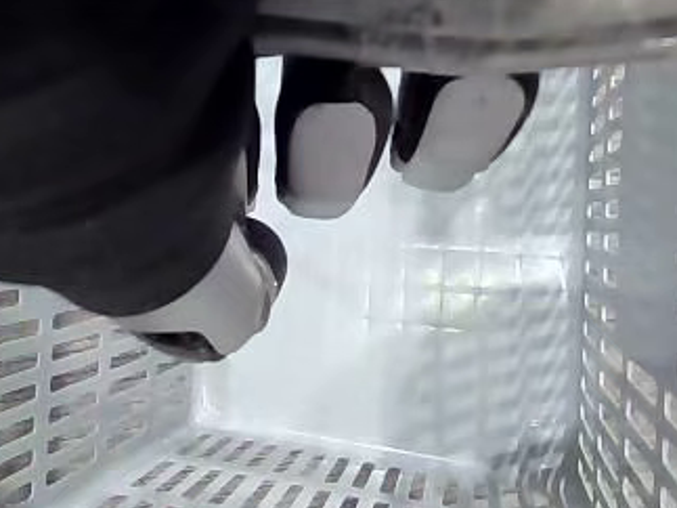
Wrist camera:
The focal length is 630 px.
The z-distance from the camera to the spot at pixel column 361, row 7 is 7cm.
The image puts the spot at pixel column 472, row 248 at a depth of 39cm.
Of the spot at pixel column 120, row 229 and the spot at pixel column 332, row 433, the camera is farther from the spot at pixel column 332, row 433.
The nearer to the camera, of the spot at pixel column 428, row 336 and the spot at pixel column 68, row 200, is the spot at pixel column 68, row 200.
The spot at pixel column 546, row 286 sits 38cm from the camera.
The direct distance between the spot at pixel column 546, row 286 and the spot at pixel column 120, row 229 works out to 34cm.
